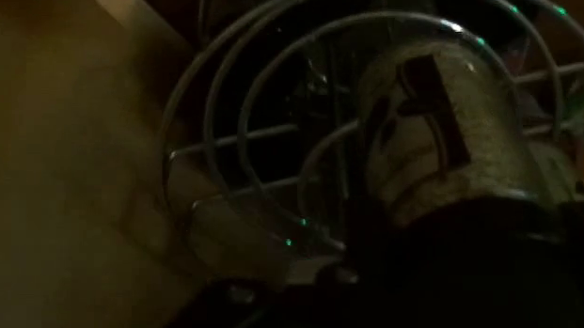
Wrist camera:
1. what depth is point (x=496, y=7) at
Somewhere near 26.2 cm.
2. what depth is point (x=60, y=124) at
Somewhere near 28.3 cm.
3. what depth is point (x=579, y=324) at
Somewhere near 13.7 cm.
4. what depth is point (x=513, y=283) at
Somewhere near 13.6 cm.
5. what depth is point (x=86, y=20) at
Somewhere near 33.4 cm.
